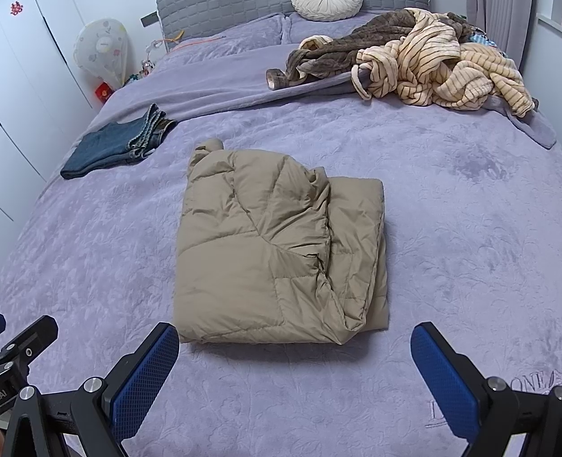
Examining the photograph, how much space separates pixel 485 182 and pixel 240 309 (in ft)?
1.707

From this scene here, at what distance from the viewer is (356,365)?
31.2 cm

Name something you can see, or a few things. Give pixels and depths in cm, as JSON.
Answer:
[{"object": "lilac plush-covered bed", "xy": [503, 255], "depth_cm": 35.0}, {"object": "folded tan quilted puffer jacket", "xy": [279, 250], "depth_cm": 32.9}]

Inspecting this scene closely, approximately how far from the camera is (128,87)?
1.097 meters

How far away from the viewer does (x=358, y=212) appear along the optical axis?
1.163 feet

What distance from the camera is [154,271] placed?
0.467 metres

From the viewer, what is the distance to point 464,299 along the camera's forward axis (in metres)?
0.328

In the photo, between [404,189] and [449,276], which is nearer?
[449,276]

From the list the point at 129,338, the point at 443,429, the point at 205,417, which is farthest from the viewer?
the point at 129,338

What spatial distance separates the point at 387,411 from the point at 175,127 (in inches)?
34.63

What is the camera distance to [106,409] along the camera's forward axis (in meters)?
0.057

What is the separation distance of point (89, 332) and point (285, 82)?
788 millimetres

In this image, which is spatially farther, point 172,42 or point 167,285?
point 172,42

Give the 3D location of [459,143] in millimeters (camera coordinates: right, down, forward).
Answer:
(407, -204, 516)

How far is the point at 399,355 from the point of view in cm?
30.5

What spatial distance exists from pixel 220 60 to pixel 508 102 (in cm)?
108.7

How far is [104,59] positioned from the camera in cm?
143.6

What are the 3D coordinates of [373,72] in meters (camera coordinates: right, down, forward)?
(0.227, -0.398, 0.588)
